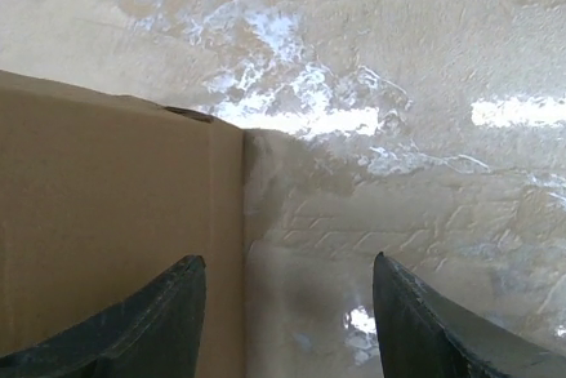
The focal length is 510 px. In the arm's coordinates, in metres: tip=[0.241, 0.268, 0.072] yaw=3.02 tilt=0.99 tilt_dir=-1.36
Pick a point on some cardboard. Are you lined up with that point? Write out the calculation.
Cardboard: at (32, 199)
Spot straight below the gripper: (355, 256)
Offset right in the image ≈ -0.049 m
Offset up in the image ≈ 0.019 m
Image right, in the arm's axes = (cos(yaw), sin(yaw)) = (cos(3.02), sin(3.02)) = (-0.993, 0.121)
Image up, in the arm's axes = (-sin(yaw), cos(yaw)) = (-0.121, -0.993)
Move = offset right × image right + offset up × image up = -0.049 × (-0.993, 0.121) + 0.019 × (-0.121, -0.993) = (0.046, -0.025) m
New position = tip + move = (0.241, 0.268) + (0.046, -0.025) = (0.287, 0.243) m
Length of the move = √(0.046² + (-0.025)²) = 0.052 m
Lined up (within 0.02 m)? 0.052 ≥ 0.02, so no
